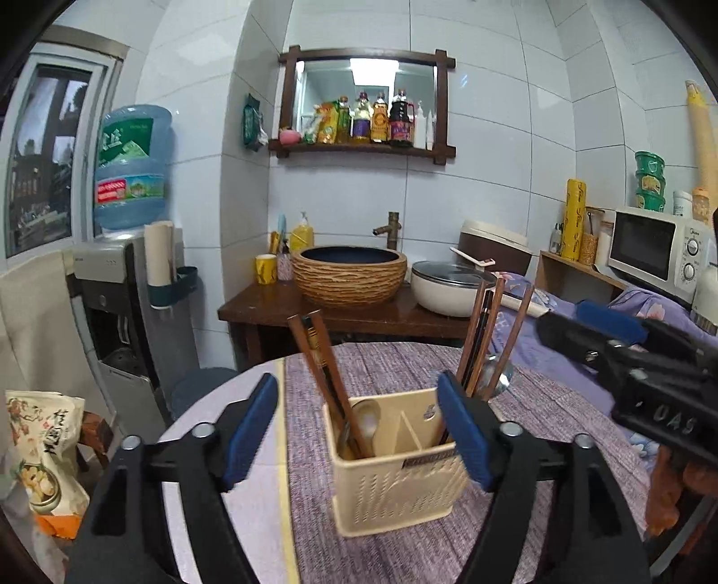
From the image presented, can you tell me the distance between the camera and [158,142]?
55.6 cm

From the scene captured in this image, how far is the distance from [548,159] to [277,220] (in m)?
1.299

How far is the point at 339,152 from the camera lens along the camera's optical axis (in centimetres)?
102.0

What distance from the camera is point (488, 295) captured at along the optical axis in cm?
24.6

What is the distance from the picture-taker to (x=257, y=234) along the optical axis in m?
1.033

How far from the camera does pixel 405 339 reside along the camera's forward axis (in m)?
0.778

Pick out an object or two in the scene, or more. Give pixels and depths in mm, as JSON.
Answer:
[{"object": "cream holder", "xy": [400, 472], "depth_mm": 173}, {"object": "counter", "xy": [529, 418], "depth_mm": 381}]

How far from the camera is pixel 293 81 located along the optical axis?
0.887 m

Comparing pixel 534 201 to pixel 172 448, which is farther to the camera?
pixel 534 201

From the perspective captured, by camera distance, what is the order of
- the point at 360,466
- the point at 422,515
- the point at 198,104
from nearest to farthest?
the point at 360,466 → the point at 422,515 → the point at 198,104

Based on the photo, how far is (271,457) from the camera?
31.1 centimetres

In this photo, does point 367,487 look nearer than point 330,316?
Yes

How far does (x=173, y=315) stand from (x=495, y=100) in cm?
155.0

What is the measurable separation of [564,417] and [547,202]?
1075 millimetres

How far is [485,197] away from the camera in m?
1.044

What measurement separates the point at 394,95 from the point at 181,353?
1314mm

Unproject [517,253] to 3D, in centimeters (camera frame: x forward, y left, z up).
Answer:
(88.4, -58.6, 18.2)

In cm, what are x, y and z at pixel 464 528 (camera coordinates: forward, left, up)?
(21.3, -11.9, -25.3)
